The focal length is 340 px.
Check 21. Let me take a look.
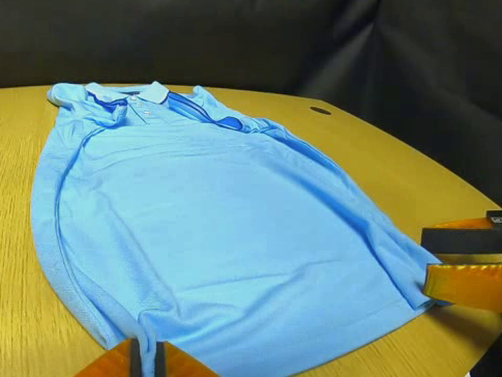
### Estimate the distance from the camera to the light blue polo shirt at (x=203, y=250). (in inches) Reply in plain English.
From the viewpoint of this photo, the light blue polo shirt at (x=203, y=250) is 8.1 in away.

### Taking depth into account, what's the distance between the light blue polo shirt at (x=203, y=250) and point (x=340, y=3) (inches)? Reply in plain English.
The light blue polo shirt at (x=203, y=250) and point (x=340, y=3) sit about 36.2 in from each other.

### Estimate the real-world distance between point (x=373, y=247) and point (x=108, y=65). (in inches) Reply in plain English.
Measured point to point, point (x=373, y=247) and point (x=108, y=65) are 23.8 in apart.

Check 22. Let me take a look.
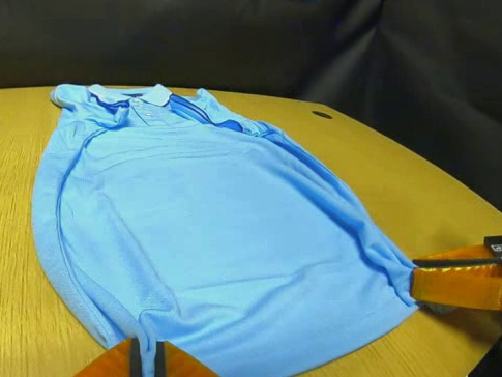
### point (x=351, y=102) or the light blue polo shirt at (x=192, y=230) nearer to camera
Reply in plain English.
Between point (x=351, y=102) and the light blue polo shirt at (x=192, y=230), the lens is nearest to the light blue polo shirt at (x=192, y=230).

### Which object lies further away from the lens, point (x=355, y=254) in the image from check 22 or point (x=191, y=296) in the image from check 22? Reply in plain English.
Between point (x=355, y=254) in the image from check 22 and point (x=191, y=296) in the image from check 22, the greater distance from the camera belongs to point (x=355, y=254) in the image from check 22.

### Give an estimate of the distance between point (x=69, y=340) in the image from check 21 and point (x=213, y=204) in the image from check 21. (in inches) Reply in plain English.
A straight line from point (x=69, y=340) in the image from check 21 to point (x=213, y=204) in the image from check 21 would be 6.3 in long.

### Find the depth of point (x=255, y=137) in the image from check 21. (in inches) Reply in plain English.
Seen from the camera, point (x=255, y=137) in the image from check 21 lies at a depth of 16.0 in.

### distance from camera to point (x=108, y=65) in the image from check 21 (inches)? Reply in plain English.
Point (x=108, y=65) in the image from check 21 has a depth from the camera of 23.2 in.

